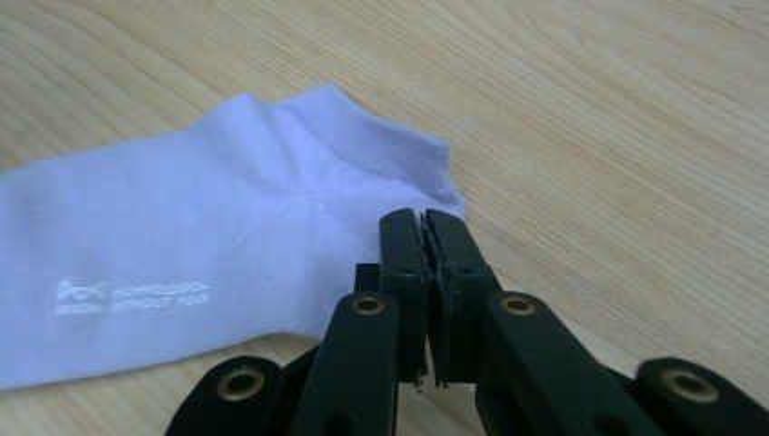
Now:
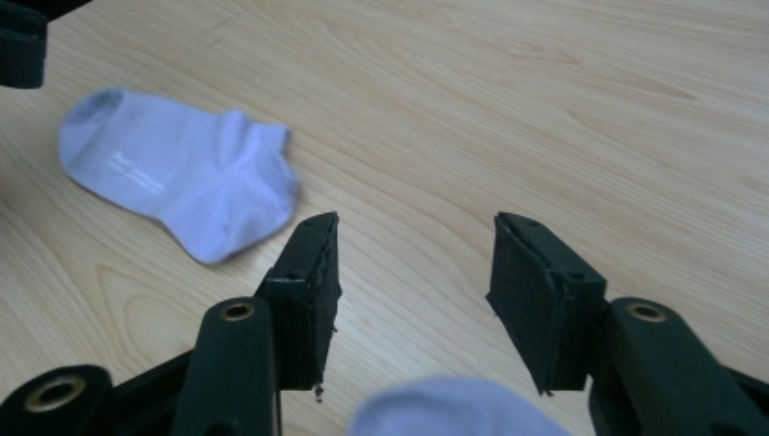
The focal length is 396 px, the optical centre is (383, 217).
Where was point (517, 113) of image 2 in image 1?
out of view
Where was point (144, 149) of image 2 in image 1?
[81, 230]
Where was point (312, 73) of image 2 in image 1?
[395, 69]
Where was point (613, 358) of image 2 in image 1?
on the gripper
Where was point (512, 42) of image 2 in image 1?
out of view
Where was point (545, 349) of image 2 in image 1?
on the gripper
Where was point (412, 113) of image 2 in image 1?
[608, 174]
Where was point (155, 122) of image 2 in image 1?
[103, 166]
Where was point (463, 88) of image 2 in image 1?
[700, 120]
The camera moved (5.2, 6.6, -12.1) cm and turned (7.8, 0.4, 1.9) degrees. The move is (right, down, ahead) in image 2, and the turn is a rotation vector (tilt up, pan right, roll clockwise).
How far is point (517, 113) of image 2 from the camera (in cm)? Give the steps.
Match in image 1: out of view, so can't triangulate
Estimated depth: about 23.9 cm
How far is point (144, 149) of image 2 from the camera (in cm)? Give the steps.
Match in image 1: (81, 230)
Lens distortion: small
Corrected for the turn = (81, 230) rotated by (-7.8, -0.4, -1.9) degrees = (73, 295)
Parallax in y = 295 - 149 = 146 px
Pixels from centre = 295 - 217 = 78 px
Depth = (focal length * move down - pixels from centre * move ahead) / parallax = (396 * 6.6 - 78 * (-12.1)) / 146 = (2613.6 - (-943.8)) / 146 = 3557.4 / 146 = 24.4 cm
